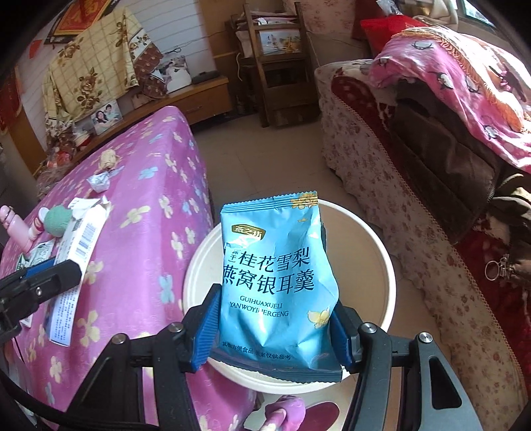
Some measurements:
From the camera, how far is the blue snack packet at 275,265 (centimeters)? 11.3 centimeters.
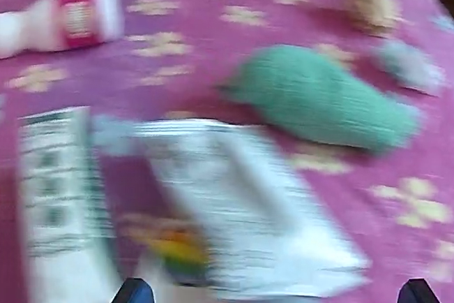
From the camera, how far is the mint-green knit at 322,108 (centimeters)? 27.1 centimeters.
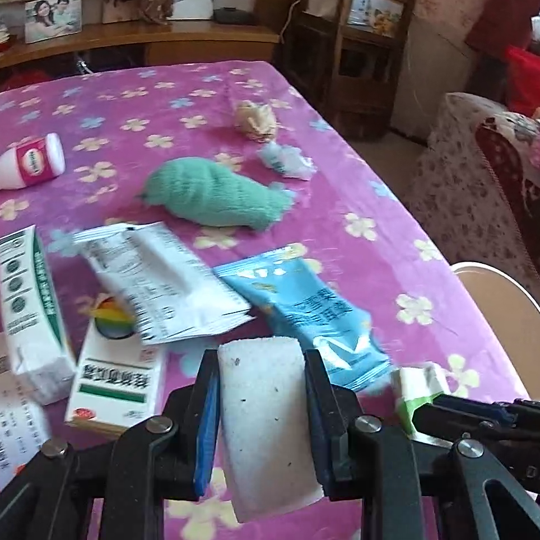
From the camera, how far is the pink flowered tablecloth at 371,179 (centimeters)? 41.2 centimeters.
